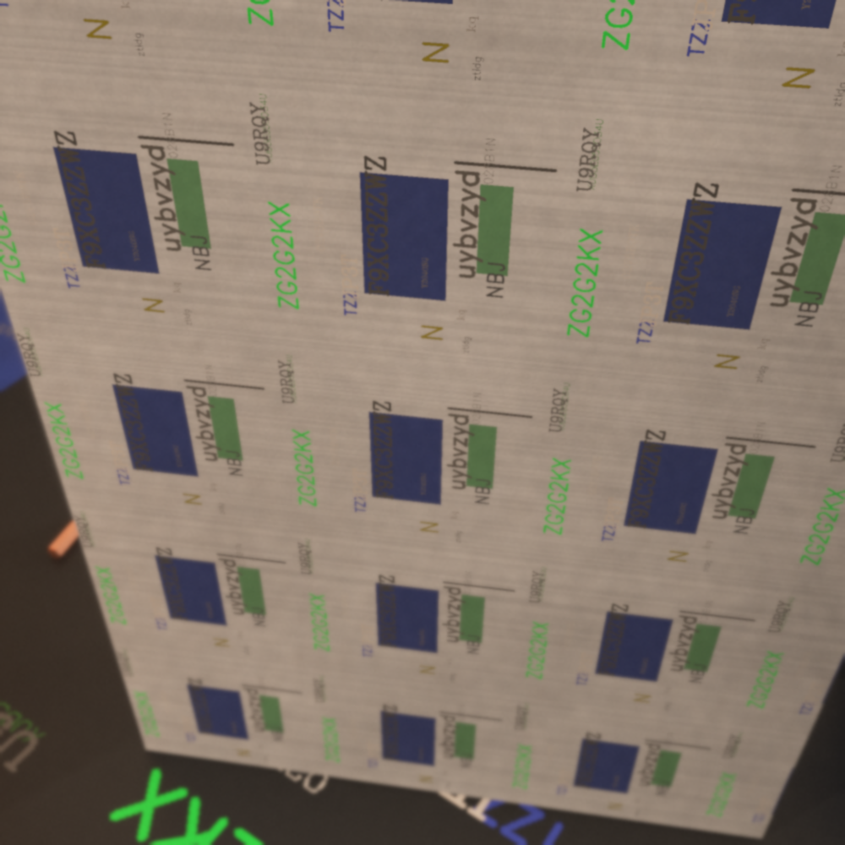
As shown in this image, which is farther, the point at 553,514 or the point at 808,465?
the point at 553,514

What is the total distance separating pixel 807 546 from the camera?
0.254m

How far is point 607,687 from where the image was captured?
30.3cm

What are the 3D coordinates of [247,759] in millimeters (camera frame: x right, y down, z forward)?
(-58, 112, 361)

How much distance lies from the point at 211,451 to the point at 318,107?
9.8 centimetres

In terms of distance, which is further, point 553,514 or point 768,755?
point 768,755

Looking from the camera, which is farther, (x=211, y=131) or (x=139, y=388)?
(x=139, y=388)

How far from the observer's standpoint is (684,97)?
186 millimetres

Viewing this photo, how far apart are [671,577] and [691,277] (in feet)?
0.293

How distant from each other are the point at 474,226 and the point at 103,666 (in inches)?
10.07

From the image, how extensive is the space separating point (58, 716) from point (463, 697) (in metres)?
0.153

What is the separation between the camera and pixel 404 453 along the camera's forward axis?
254 mm

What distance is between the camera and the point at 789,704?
0.296 meters

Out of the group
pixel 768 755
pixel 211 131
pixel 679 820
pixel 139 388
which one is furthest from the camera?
pixel 679 820

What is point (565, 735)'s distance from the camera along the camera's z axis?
0.323m

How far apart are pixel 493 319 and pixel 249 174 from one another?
2.24 inches

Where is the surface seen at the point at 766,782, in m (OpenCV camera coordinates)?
(0.103, 0.107, 0.323)

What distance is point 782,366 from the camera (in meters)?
0.220

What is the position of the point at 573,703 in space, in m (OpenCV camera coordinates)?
(0.043, 0.081, 0.311)

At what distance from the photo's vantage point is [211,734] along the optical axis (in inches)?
13.94

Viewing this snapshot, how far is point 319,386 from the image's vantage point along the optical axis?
9.59 inches

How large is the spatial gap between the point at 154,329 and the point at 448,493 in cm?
7.9

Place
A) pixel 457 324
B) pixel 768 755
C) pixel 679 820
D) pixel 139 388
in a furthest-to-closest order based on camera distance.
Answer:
pixel 679 820 → pixel 768 755 → pixel 139 388 → pixel 457 324
